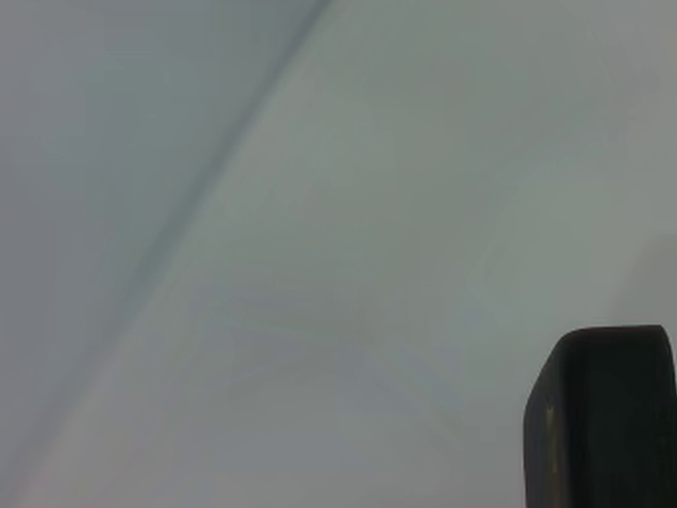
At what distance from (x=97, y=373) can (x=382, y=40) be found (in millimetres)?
166

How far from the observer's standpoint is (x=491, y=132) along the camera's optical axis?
1.387 feet

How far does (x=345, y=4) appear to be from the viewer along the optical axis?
0.468 meters

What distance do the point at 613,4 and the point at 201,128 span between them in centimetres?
15.6

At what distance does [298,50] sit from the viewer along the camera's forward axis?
46.0cm

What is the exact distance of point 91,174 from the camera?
419 mm

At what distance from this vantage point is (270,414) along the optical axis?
1.352ft

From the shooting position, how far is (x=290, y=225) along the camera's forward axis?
442 millimetres

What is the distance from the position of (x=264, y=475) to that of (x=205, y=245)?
3.75 inches

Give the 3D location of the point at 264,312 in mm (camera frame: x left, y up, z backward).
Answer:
(26, -21, -430)

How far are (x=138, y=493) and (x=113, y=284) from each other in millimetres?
78

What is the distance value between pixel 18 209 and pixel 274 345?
0.326ft

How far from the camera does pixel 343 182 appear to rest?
0.440 m

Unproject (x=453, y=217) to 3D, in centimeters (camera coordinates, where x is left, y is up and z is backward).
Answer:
(-4.0, 1.3, -41.4)

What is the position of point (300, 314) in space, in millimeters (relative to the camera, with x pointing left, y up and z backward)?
(14, -21, -424)

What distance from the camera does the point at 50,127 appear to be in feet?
1.305

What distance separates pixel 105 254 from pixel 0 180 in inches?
2.26

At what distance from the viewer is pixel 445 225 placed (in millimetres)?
414
